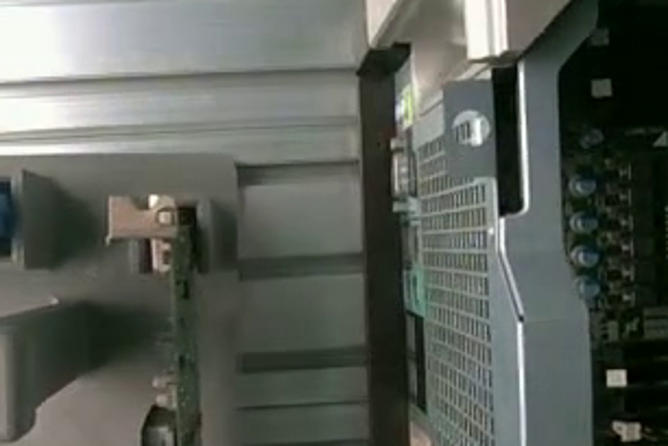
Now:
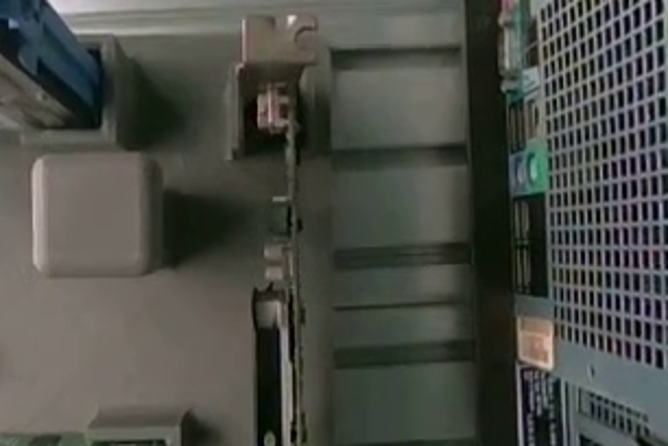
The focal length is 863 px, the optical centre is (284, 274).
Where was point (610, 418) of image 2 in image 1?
out of view
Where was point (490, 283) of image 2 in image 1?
[384, 390]
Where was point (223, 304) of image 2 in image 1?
[137, 407]
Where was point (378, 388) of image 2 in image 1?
out of view
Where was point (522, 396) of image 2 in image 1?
out of view
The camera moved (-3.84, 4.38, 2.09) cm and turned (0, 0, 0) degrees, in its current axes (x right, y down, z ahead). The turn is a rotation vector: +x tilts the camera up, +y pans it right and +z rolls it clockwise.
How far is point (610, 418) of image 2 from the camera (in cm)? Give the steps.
Same point in image 1: out of view, so can't triangulate
Depth ≈ 29.1 cm
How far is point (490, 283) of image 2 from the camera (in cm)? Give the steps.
Same point in image 1: (384, 390)
Lens distortion: small
Without the rotation = (384, 390) rotated by (0, 0, 0) degrees = (384, 390)
Disparity in y = 390 − 283 = 107 px
Pixels from centre = 390 − 274 = 116 px
Depth = (focal length × move down − pixels from centre × move ahead) / disparity = (863 × 4.38 − 116 × 2.09) / 107 = (3779.94 − 242.44) / 107 = 3537.5 / 107 = 33.1 cm
